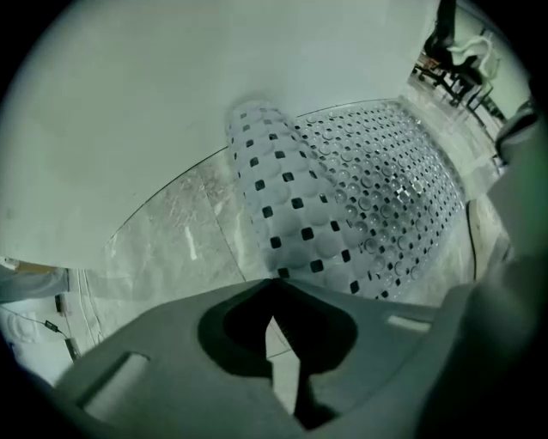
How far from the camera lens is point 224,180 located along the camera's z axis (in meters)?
0.203

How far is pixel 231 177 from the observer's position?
20.3 cm

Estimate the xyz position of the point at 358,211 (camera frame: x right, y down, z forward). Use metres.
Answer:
(0.119, -0.010, 0.163)

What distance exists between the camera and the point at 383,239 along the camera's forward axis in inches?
5.91

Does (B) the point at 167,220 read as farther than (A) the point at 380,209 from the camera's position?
Yes

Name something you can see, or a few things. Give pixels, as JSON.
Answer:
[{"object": "folded strip", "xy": [291, 216]}]

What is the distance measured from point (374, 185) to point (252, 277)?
0.754 ft

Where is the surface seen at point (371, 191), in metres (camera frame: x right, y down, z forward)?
(0.149, -0.043, 0.169)

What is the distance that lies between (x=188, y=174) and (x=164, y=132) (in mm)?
89

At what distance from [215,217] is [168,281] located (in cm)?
13.6

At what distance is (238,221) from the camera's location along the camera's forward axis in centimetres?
18.3

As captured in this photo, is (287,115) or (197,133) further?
(287,115)

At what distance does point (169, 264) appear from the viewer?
0.175m

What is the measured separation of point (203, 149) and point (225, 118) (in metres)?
0.067

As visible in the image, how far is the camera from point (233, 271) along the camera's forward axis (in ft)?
0.548

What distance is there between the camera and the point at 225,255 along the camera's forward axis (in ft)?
0.567

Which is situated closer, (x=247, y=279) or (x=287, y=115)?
(x=247, y=279)

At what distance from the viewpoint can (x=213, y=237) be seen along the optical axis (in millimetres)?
180
